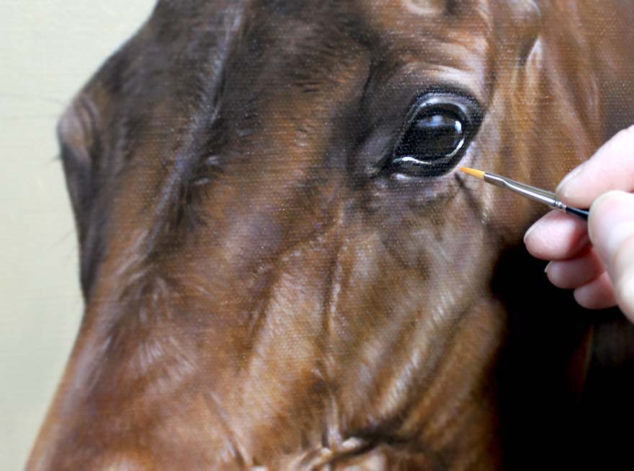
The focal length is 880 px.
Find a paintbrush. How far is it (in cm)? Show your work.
Position in the image: (527, 191)
Edge pixels: (460, 167), (587, 214)
Span in the image = √((587 - 460)² + (214 - 167)²) = 135 px
Real span ≈ 4.5 cm
Distance from the camera = focal length · real span / span in the image = 880 · 4.5 / 135 = 29.3 cm
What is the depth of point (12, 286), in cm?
30.0
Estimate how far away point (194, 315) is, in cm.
29.5
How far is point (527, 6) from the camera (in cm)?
31.2
